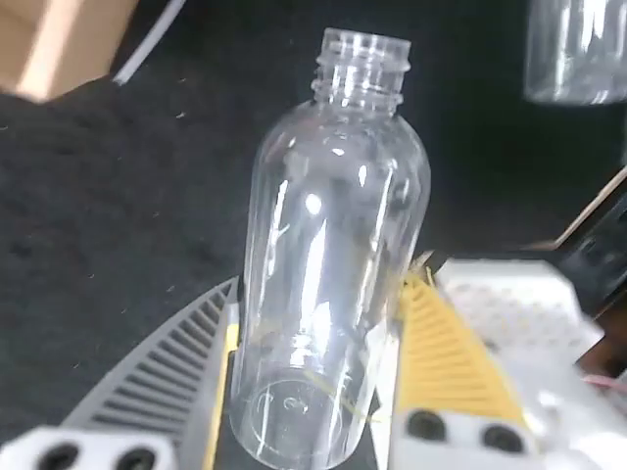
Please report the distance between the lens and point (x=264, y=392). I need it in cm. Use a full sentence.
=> In this image, the depth of point (x=264, y=392) is roughly 13.6 centimetres.
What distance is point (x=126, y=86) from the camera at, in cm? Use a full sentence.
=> The camera is separated from point (x=126, y=86) by 19.4 centimetres.
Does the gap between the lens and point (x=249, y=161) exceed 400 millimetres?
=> No
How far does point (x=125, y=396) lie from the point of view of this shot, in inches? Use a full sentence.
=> Seen from the camera, point (x=125, y=396) lies at a depth of 3.8 inches.
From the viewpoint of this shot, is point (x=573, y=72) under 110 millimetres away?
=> No
